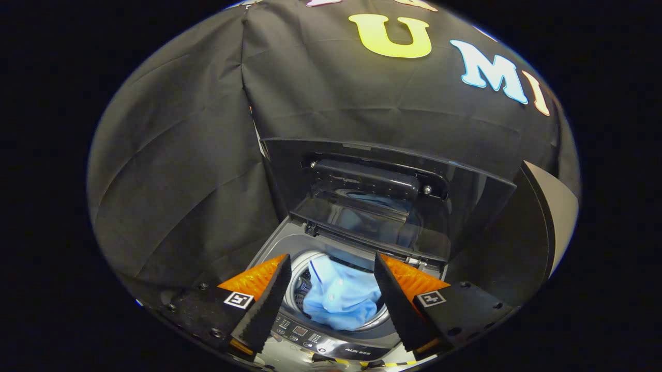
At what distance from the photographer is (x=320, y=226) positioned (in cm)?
36.1

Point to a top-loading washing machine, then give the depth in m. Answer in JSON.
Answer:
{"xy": [289, 243], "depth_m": 0.360}

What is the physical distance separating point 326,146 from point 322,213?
18.8cm

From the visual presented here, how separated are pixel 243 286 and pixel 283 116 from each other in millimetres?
732

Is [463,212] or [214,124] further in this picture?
[214,124]

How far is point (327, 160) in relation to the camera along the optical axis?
229mm

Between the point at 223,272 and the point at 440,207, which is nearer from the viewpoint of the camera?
the point at 440,207

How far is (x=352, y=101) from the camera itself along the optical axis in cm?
58.8

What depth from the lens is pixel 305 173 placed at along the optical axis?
273 mm

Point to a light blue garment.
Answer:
(341, 297)

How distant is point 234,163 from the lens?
0.61 m

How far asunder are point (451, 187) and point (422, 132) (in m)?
0.57

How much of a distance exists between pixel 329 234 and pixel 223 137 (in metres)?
0.59

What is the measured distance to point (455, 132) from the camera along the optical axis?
0.54 m

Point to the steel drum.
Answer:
[302,279]

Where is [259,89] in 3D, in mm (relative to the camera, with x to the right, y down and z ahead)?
(-320, -499, 524)

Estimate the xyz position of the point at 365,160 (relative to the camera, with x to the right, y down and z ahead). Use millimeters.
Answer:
(37, -46, 203)

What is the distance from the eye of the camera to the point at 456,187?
16.4 centimetres

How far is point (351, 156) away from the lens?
20.8cm

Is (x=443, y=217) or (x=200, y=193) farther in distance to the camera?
(x=200, y=193)
